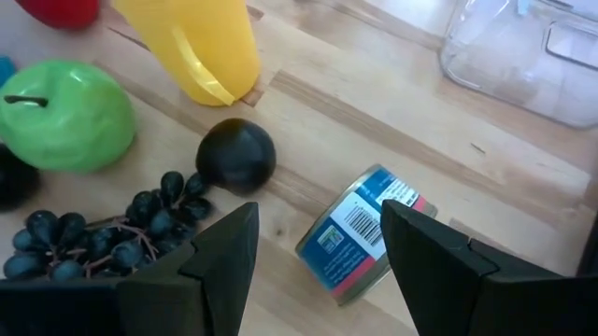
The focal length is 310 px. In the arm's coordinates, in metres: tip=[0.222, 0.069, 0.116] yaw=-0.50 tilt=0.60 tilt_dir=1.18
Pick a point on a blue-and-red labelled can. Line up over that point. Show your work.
Blue-and-red labelled can: pixel (341, 248)
Where the gripper would land: (324, 224)
Gap right in the picture ≈ 0.008 m
Gap up in the picture ≈ -0.013 m
Picture right, in the arm's axes = (cos(yaw), sin(yaw)) = (cos(-0.50), sin(-0.50)) = (0.878, -0.479)
Picture up, in the arm's axes = (-sin(yaw), cos(yaw)) = (0.479, 0.878)
Move = gap right * picture right + gap up * picture up = 0.008 * (0.878, -0.479) + (-0.013) * (0.479, 0.878) = (0.001, -0.015) m
Target = tip + move = (0.222, 0.069) + (0.001, -0.015) = (0.223, 0.054) m
Distance to move = sqrt(0.001^2 + (-0.015)^2) = 0.015 m
Lined up before the move (within 0.02 m)? 0.015 < 0.02, so yes
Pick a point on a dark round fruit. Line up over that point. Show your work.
Dark round fruit: pixel (235, 159)
Where the gripper would land: (324, 224)
Gap right in the picture ≈ -0.057 m
Gap up in the picture ≈ 0.043 m
Picture right, in the arm's axes = (cos(yaw), sin(yaw)) = (cos(-0.50), sin(-0.50)) = (0.878, -0.479)
Picture up, in the arm's axes = (-sin(yaw), cos(yaw)) = (0.479, 0.878)
Move = gap right * picture right + gap up * picture up = -0.057 * (0.878, -0.479) + 0.043 * (0.479, 0.878) = (-0.029, 0.065) m
Target = tip + move = (0.222, 0.069) + (-0.029, 0.065) = (0.193, 0.134) m
Distance to move = sqrt((-0.029)^2 + 0.065^2) = 0.071 m
Lined up before the move (within 0.02 m)? 0.071 >= 0.02, so no
